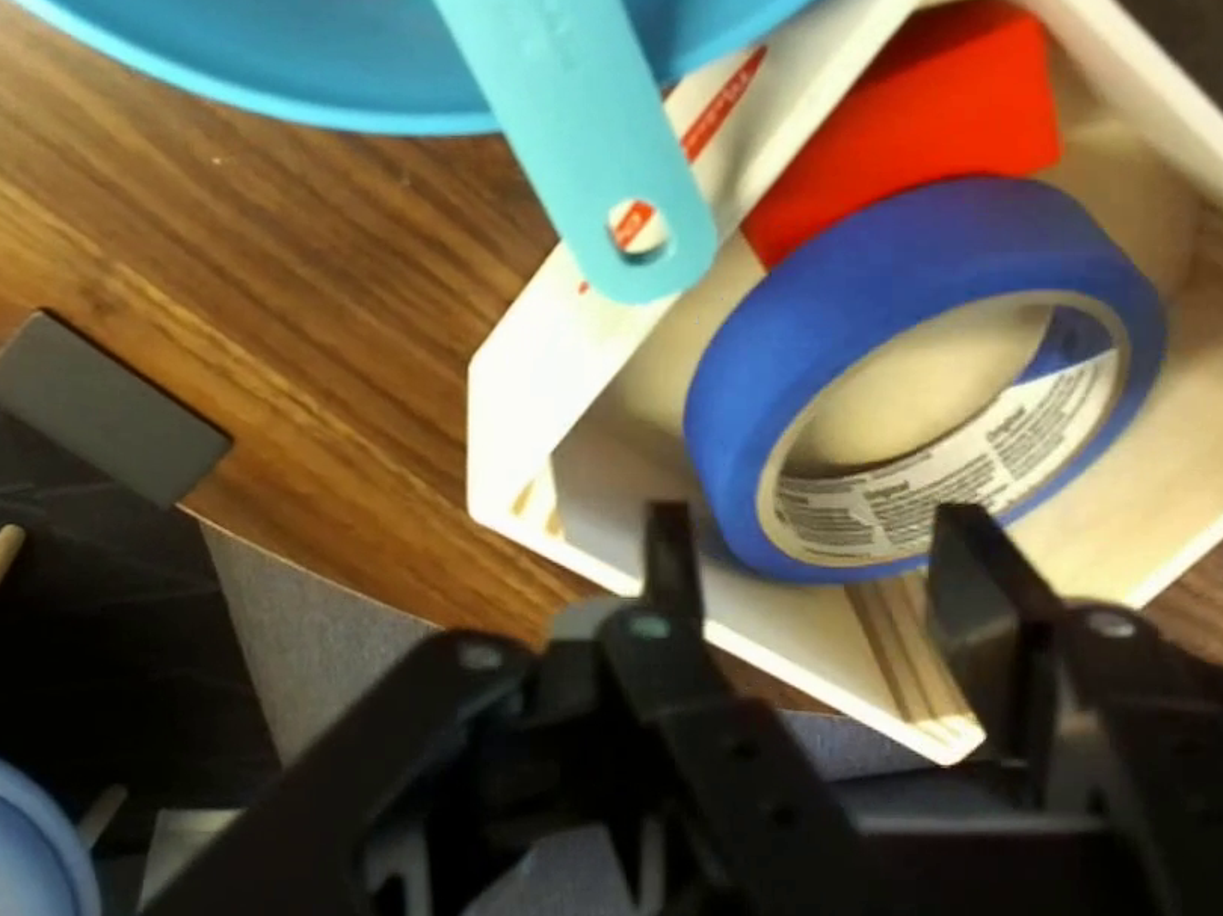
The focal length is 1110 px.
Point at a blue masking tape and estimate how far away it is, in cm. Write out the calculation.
Location: (974, 240)
Edges: (702, 481), (1133, 266)
Apparent size = √((1133 − 702)² + (481 − 266)²) = 482 px
Actual size ≈ 8.2 cm
Depth = focal length × actual size / apparent size = 1110 × 8.2 / 482 = 18.9 cm
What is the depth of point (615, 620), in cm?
12.8
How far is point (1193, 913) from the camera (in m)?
0.075
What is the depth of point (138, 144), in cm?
22.5
